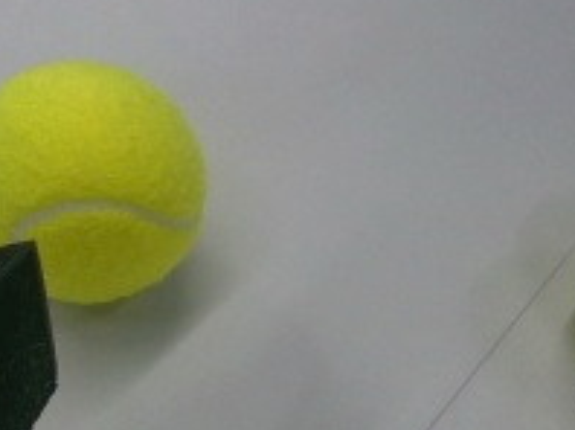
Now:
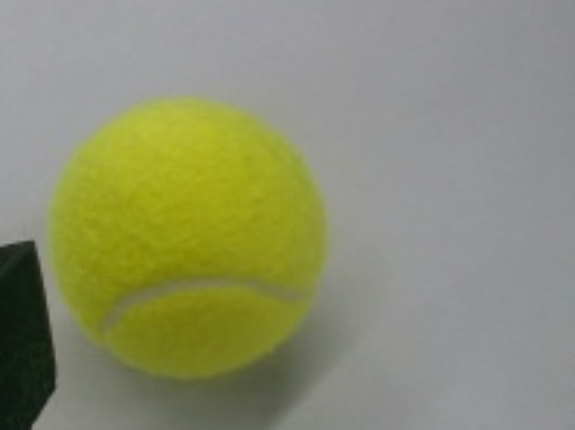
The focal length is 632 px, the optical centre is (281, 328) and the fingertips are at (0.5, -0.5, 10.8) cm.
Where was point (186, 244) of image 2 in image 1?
[70, 171]
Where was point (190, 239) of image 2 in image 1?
[73, 167]
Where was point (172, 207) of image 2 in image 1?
[57, 141]
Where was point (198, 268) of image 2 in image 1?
[81, 192]
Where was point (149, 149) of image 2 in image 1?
[39, 95]
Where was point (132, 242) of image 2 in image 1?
[24, 171]
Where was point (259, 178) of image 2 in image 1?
[136, 120]
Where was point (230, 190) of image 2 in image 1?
[109, 128]
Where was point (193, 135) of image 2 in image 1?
[77, 84]
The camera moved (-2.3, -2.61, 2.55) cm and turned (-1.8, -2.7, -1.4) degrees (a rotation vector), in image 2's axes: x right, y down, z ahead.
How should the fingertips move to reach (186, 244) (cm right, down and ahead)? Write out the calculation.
Same point in image 1: (70, 171)
Lens distortion: small
With the camera's turn undone = (70, 171) rotated by (1.8, 2.7, 1.4) degrees = (105, 147)
Disparity in y = 147 - 244 = -97 px
Pixels from centre = 147 - 328 = -181 px
Depth = (focal length * move down - pixels from centre * move ahead) / disparity = (632 * (-2.61) - (-181) * 2.55) / (-97) = (-1649.52 - (-461.55)) / (-97) = -1187.97 / (-97) = 12.2 cm
Right of the camera = (x - centre x) * depth / focal length = (186 - 281) * 12.2 / 632 = -1.8 cm
Down from the camera = (y - centre y) * depth / focal length = (244 - 328) * 12.2 / 632 = -1.6 cm
Offset = (right, down, depth) - fingertips = (-1.8, -1.6, 12.2) - (0.5, -0.5, 10.8) = (-2.3, -1.1, 1.4) cm
Between the fingers? no
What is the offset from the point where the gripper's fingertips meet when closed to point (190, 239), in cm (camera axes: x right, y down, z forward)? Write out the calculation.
Same point in image 1: (73, 167)
Lens distortion: small
With the camera's turn undone = (73, 167) rotated by (1.8, 2.7, 1.4) degrees = (108, 143)
Disparity in y = 143 - 239 = -96 px
Pixels from centre = 143 - 328 = -185 px
Depth = (focal length * move down - pixels from centre * move ahead) / disparity = (632 * (-2.61) - (-185) * 2.55) / (-96) = (-1649.52 - (-471.75)) / (-96) = -1177.77 / (-96) = 12.3 cm
Right of the camera = (x - centre x) * depth / focal length = (190 - 281) * 12.3 / 632 = -1.8 cm
Down from the camera = (y - centre y) * depth / focal length = (239 - 328) * 12.3 / 632 = -1.7 cm
Offset = (right, down, depth) - fingertips = (-1.8, -1.7, 12.3) - (0.5, -0.5, 10.8) = (-2.3, -1.2, 1.5) cm
Between the fingers? no
